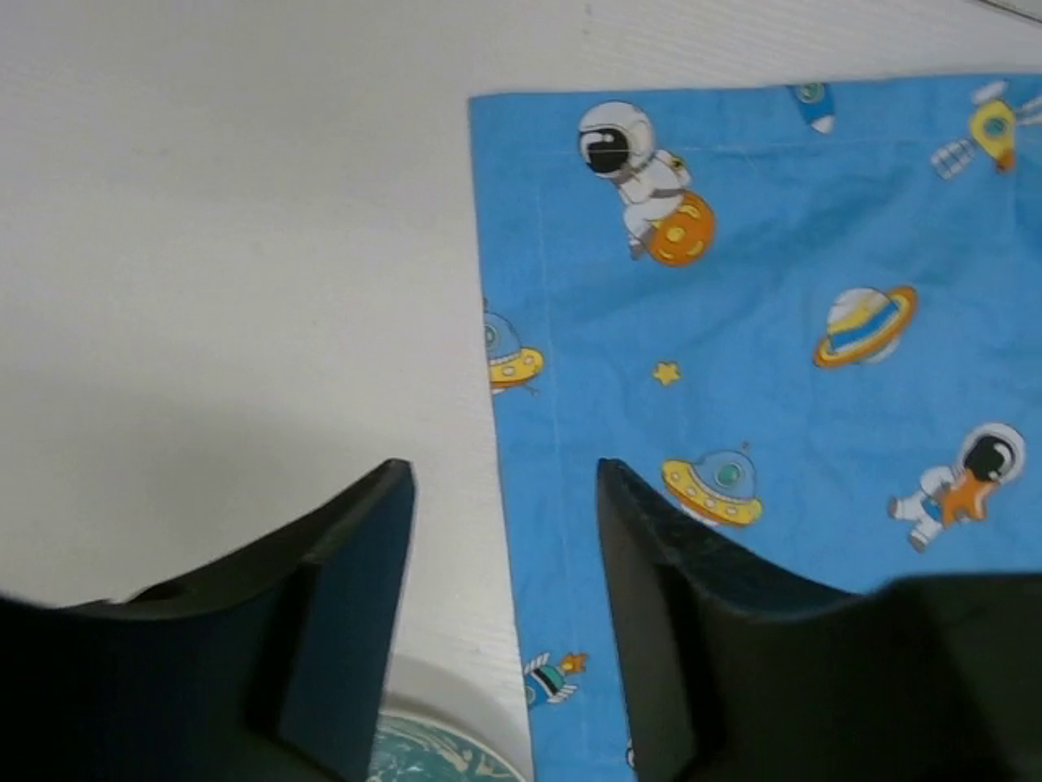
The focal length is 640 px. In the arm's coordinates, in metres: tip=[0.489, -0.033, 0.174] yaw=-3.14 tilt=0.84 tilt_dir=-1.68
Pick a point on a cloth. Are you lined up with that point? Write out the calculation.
Cloth: at (766, 297)
Going straight down, the gripper lands at: (472, 415)
Error right in the picture ≈ 0.143 m
Error up in the picture ≈ 0.056 m
Picture right, in the arm's axes = (cos(yaw), sin(yaw)) = (cos(-3.14), sin(-3.14)) = (-1.000, -0.002)
Picture up, in the arm's axes = (-sin(yaw), cos(yaw)) = (0.002, -1.000)
Move = error right × picture right + error up × picture up = 0.143 × (-1.000, -0.002) + 0.056 × (0.002, -1.000) = (-0.143, -0.056) m
Target = tip + move = (0.489, -0.033) + (-0.143, -0.056) = (0.346, -0.089) m
Distance to move = √((-0.143)² + (-0.056)²) = 0.154 m
Lined up (within 0.02 m)? 0.154 ≥ 0.02, so no
